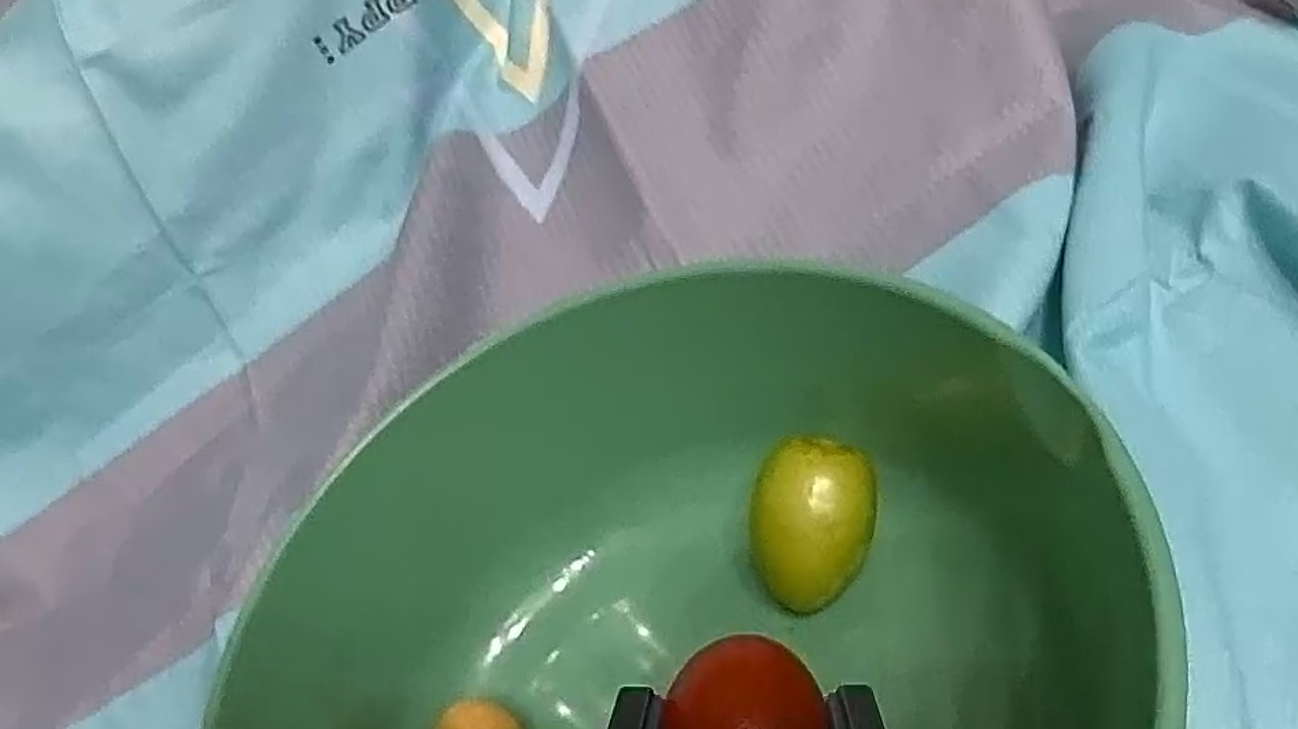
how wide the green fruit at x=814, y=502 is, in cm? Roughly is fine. 3 cm
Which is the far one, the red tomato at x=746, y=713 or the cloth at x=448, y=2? the cloth
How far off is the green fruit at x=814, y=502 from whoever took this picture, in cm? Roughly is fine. 21 cm
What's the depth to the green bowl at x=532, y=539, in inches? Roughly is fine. 10 in
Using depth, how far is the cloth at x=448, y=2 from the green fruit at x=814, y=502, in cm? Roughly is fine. 32 cm
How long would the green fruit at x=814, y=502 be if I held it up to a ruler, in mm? 46 mm
